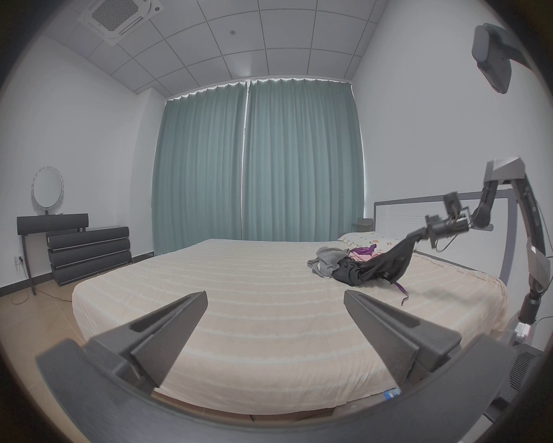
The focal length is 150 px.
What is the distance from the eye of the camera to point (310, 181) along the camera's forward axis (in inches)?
75.77

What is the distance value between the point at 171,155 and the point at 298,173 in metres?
2.069

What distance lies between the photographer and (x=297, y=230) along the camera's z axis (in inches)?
77.88

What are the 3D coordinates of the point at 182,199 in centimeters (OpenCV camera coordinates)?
(-144.3, -34.5, 206.1)

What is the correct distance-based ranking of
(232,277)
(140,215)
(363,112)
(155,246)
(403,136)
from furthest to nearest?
(155,246) > (140,215) > (363,112) > (403,136) > (232,277)

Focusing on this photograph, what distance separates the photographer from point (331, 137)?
186.4 cm

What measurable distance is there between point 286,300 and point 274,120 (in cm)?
222.6

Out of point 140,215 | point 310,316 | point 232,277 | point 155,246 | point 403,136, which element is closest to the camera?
point 310,316

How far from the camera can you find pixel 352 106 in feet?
5.881

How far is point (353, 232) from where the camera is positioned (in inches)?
76.38

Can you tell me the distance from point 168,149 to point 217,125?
95.6 cm

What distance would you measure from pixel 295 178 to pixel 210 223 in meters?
1.359

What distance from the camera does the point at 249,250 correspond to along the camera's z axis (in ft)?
3.984

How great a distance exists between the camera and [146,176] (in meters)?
1.924

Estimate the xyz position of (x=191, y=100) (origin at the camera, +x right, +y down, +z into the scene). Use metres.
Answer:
(-1.478, -2.122, 1.942)

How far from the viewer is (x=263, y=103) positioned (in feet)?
6.157

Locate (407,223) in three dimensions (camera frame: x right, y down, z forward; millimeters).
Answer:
(1140, 16, 1033)

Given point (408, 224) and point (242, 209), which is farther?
point (242, 209)

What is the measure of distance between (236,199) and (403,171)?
195.6 centimetres

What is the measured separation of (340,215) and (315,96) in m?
1.836

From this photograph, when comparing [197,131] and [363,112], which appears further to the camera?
[197,131]

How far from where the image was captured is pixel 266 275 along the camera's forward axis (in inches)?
28.51
